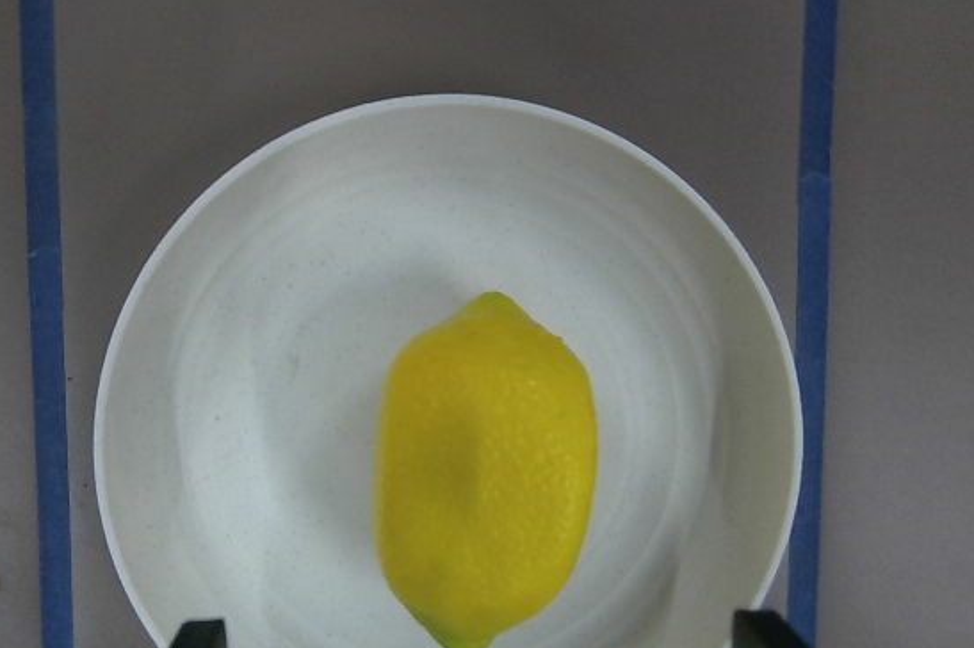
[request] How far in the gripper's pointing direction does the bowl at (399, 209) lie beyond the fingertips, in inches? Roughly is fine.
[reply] approximately 4 in
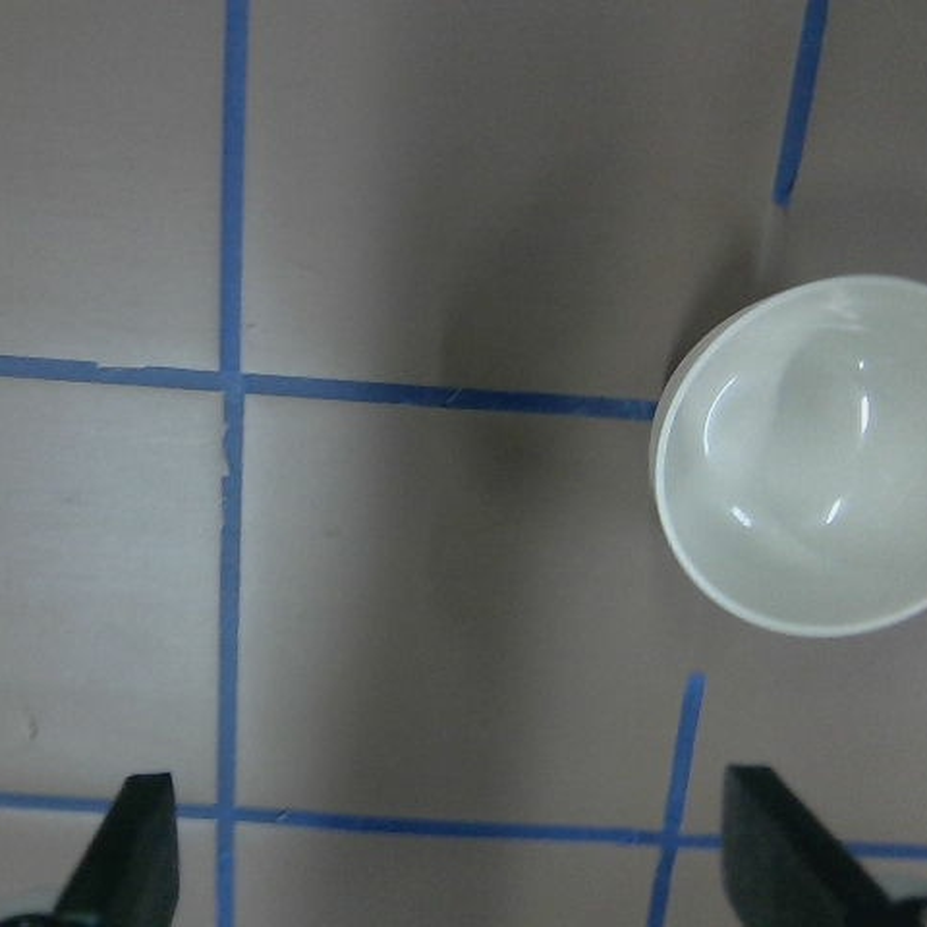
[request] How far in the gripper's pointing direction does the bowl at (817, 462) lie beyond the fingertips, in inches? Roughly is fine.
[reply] approximately 11 in
